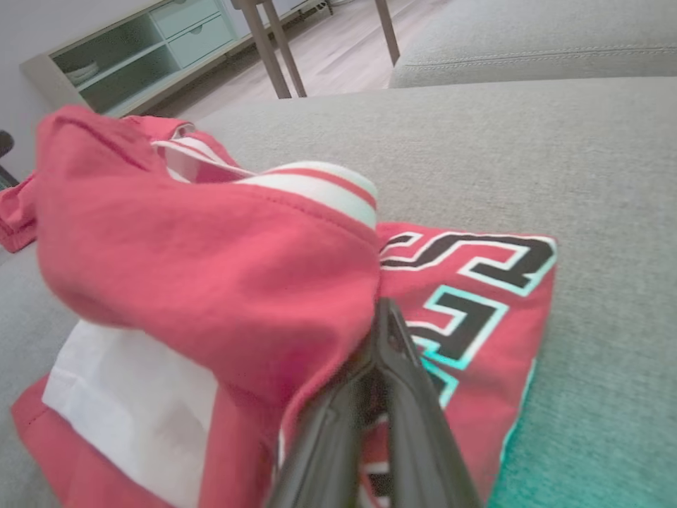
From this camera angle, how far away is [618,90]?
21.6 centimetres

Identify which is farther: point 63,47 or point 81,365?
point 63,47

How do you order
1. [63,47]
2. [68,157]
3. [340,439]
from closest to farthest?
[340,439] → [68,157] → [63,47]

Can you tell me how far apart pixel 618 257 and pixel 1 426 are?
0.349 meters

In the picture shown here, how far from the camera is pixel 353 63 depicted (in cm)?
177.4

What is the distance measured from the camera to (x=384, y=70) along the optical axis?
156.4 cm

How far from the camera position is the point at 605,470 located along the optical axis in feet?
0.273

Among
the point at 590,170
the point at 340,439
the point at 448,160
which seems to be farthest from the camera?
the point at 448,160

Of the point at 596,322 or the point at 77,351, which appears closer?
the point at 596,322

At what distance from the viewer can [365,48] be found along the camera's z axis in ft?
6.259

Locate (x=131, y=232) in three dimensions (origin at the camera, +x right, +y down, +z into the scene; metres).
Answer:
(-0.051, -0.005, 0.091)

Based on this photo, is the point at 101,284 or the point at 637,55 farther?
the point at 637,55

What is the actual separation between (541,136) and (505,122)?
32 mm

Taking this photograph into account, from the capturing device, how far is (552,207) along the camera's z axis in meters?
0.153

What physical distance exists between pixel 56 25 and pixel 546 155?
253.2cm

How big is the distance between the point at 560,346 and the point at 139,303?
12.6 cm

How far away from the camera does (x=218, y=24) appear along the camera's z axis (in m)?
2.208

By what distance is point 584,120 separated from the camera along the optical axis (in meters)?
0.199

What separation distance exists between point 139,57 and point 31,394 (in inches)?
90.99

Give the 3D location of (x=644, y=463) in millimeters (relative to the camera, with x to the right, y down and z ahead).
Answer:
(84, 57, 81)

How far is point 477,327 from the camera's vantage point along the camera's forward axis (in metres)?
0.097

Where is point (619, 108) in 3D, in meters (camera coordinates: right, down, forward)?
(0.170, -0.089, 0.198)

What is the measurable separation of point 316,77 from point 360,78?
12.18 inches
